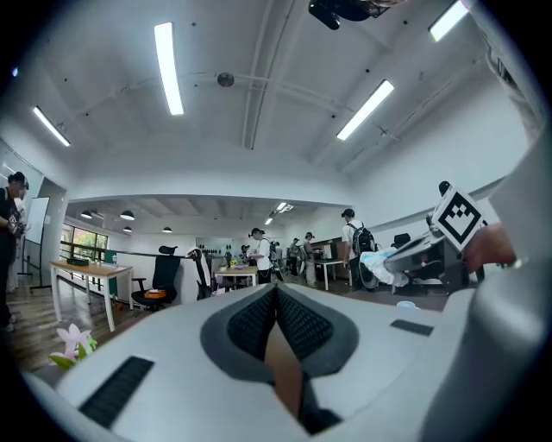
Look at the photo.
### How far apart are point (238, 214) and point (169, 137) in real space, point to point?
~3.78 meters

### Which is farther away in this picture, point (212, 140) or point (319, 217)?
point (319, 217)

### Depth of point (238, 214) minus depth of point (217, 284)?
~3.61 meters

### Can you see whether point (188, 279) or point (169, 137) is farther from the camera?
point (169, 137)

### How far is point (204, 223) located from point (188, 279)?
~3.88 meters

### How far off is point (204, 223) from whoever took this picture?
~5.18 meters

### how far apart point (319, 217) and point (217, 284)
~4.24 meters

